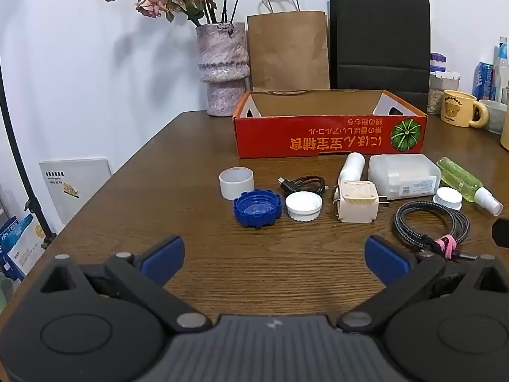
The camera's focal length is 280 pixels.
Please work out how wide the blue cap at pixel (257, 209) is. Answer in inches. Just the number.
2.1
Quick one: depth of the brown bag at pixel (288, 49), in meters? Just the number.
0.675
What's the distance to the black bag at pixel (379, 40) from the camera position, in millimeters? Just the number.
609
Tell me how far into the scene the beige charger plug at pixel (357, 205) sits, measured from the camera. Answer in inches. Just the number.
11.4
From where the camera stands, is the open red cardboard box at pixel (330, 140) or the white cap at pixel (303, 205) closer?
white cap
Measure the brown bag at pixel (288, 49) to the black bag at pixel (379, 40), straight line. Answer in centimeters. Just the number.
23.1
